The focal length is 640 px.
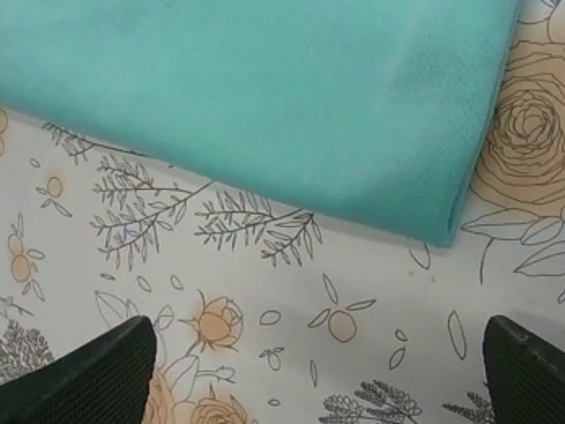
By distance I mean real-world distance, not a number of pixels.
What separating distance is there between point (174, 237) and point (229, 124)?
55 millimetres

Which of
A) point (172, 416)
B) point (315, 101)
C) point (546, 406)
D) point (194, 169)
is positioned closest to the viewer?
point (546, 406)

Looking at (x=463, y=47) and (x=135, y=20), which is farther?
(x=135, y=20)

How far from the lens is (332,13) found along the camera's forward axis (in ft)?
0.56

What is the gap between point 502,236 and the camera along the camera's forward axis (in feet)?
0.51

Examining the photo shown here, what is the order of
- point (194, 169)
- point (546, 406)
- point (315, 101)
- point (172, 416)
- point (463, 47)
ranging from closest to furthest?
point (546, 406)
point (463, 47)
point (315, 101)
point (194, 169)
point (172, 416)

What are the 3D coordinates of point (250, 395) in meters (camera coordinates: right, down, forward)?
(-0.010, 0.059, 0.205)

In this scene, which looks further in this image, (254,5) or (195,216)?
(195,216)

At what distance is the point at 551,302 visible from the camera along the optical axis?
150mm

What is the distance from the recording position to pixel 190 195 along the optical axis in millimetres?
213

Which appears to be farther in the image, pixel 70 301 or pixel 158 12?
pixel 70 301

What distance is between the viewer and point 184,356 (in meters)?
0.22

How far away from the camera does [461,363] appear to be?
0.16 m

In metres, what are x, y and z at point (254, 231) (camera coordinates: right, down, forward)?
(-0.009, 0.006, 0.199)

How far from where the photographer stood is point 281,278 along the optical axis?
7.67 inches

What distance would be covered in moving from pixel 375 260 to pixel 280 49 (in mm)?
64

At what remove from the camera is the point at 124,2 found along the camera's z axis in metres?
0.19

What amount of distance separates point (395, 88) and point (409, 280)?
5.1cm

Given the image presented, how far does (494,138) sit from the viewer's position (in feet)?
0.51

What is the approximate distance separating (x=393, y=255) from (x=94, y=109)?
10.3 centimetres

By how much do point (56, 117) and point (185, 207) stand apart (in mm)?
53

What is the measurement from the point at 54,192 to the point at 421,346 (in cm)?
15.6

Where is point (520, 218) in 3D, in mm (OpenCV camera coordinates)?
(59, 2, 154)
